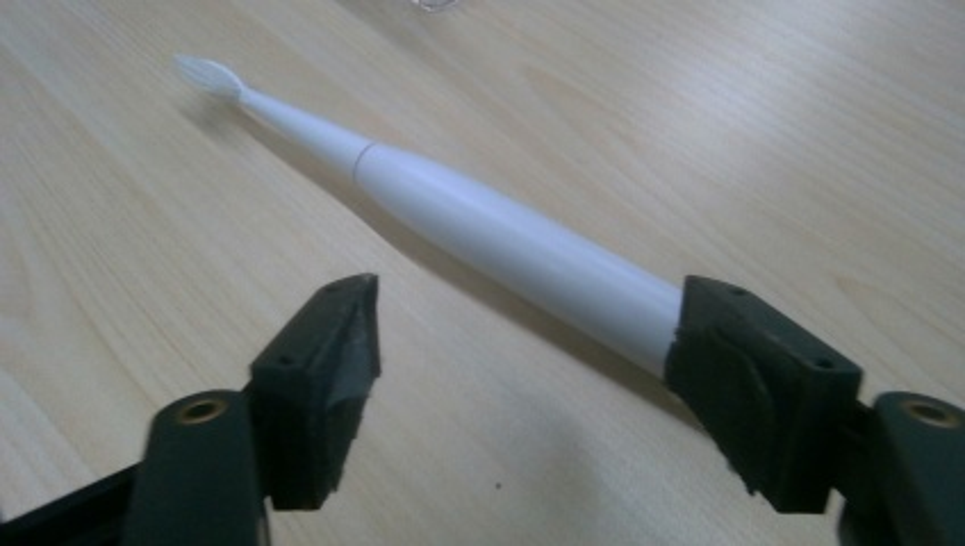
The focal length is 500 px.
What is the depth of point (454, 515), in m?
0.133
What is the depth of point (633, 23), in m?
0.238
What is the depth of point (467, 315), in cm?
16.0
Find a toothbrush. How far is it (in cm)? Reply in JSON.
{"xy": [501, 235], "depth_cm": 15.3}
